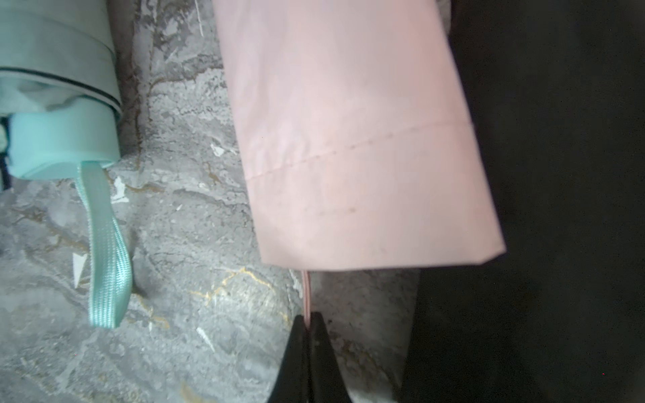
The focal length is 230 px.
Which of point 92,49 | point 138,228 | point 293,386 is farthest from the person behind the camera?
point 138,228

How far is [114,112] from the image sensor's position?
0.107 m

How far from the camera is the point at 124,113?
0.387 feet

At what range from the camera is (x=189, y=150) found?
0.111 meters

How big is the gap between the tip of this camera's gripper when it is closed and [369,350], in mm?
28

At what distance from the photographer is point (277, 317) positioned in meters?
0.106

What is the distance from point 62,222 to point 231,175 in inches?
4.26

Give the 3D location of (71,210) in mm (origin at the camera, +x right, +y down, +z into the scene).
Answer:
(-135, 6, 127)

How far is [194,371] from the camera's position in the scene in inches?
4.55

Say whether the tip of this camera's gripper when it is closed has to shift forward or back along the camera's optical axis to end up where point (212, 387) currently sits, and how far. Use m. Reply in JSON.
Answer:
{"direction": "forward", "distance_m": 0.019}

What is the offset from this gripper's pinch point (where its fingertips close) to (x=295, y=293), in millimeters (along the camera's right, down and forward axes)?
(-8, -10, 8)

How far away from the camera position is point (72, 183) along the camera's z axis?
0.415ft

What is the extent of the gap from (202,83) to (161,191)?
54 mm

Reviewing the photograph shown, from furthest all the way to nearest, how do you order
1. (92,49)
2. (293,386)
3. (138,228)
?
(138,228), (92,49), (293,386)

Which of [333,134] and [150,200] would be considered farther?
[150,200]

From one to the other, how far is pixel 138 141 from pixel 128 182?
2.1 cm

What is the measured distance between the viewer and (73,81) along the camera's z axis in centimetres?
8.8

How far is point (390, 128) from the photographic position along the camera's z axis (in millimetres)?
60

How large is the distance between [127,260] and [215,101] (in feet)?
0.291

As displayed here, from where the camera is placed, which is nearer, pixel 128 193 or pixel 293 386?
pixel 293 386

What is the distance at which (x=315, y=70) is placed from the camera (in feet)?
0.207

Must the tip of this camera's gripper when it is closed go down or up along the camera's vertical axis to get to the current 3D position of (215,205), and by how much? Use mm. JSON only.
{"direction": "up", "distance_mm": 48}

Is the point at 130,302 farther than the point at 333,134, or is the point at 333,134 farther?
the point at 130,302

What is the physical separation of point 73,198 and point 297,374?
0.151m

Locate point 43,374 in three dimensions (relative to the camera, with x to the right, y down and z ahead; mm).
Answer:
(-161, 99, 135)

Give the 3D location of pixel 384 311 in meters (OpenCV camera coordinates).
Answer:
(0.032, 0.045, 0.097)
